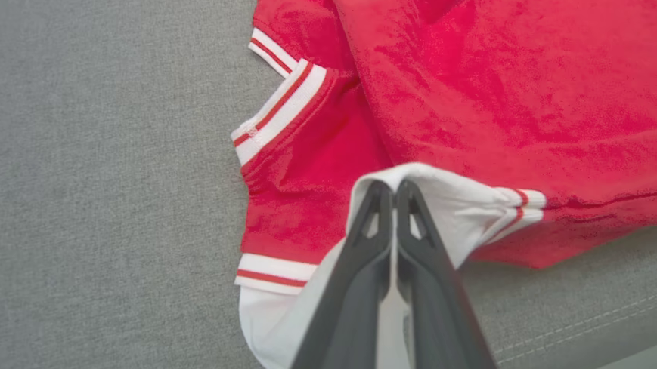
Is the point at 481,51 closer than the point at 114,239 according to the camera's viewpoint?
No

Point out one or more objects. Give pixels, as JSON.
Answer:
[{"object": "white sleeve", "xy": [463, 207]}]

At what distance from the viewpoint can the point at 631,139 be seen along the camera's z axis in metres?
0.206

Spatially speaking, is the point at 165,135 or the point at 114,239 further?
the point at 165,135

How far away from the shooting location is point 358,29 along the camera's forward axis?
223 mm

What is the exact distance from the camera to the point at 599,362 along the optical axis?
20.5 centimetres

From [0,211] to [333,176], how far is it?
199 mm

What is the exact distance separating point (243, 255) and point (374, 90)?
11.8cm

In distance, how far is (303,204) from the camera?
0.720 ft

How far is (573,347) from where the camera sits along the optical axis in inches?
8.03

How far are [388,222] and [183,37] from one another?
0.851 ft

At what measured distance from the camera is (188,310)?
0.211 meters

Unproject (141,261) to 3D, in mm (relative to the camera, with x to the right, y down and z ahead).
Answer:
(-103, 43, 221)

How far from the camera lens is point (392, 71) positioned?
0.212 meters

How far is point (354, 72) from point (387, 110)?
1.68 inches

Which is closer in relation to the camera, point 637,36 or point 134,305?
point 134,305

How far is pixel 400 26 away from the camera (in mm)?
228

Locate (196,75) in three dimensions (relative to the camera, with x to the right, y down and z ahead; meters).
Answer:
(-0.091, -0.076, 0.267)
